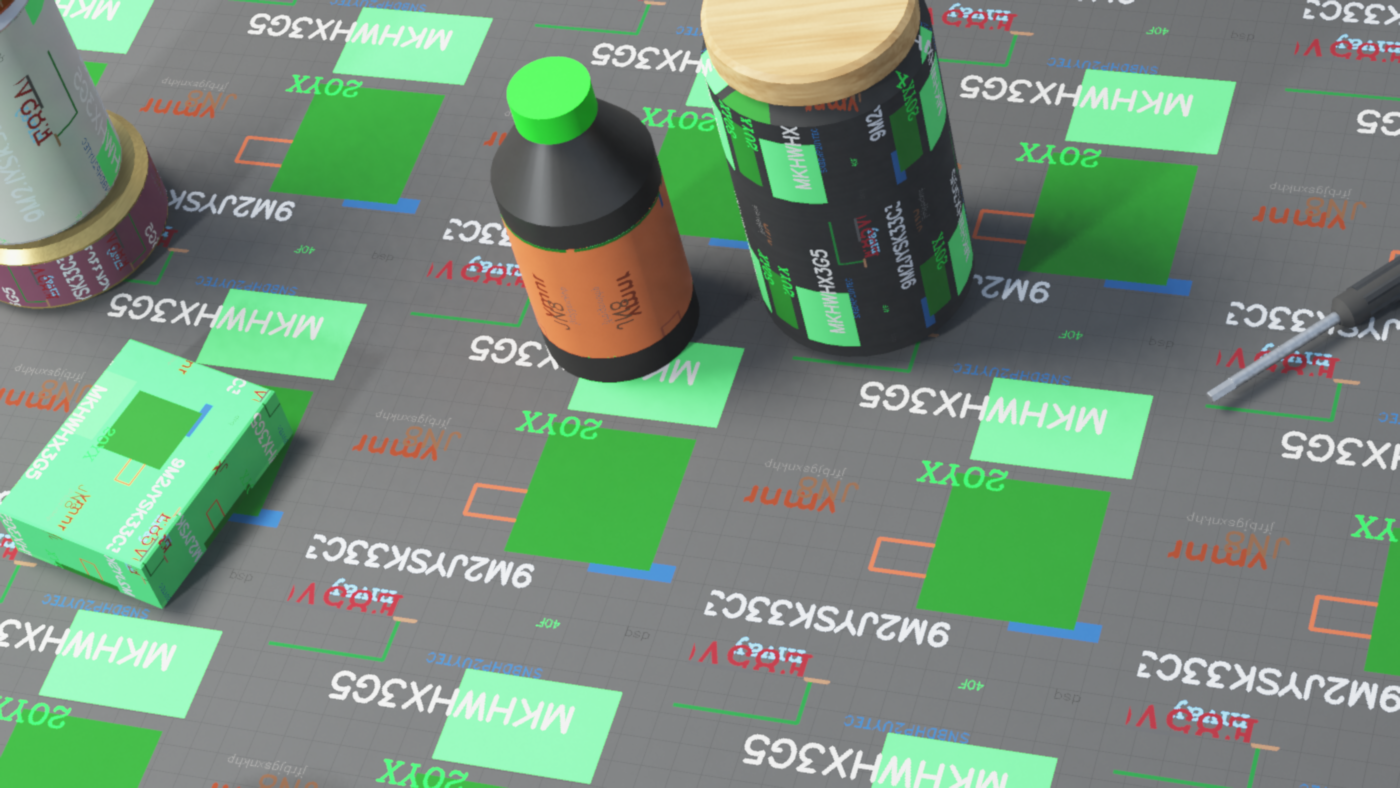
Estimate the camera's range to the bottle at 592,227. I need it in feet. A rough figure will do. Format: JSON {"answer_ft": 4}
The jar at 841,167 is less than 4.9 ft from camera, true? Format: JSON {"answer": true}
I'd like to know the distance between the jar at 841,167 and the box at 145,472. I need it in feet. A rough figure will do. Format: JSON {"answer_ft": 1}
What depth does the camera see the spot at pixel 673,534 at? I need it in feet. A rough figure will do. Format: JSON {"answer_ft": 4}
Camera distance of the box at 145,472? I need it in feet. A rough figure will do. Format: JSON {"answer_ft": 4}
